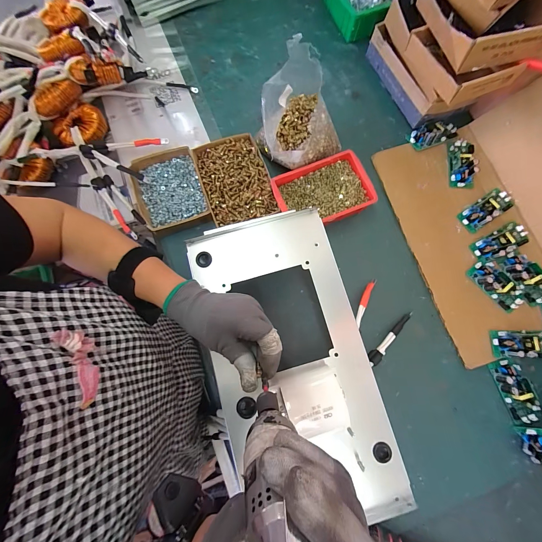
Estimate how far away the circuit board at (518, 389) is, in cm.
51.9
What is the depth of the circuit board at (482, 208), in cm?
59.0
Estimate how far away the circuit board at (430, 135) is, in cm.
62.4
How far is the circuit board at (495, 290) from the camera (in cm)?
55.6
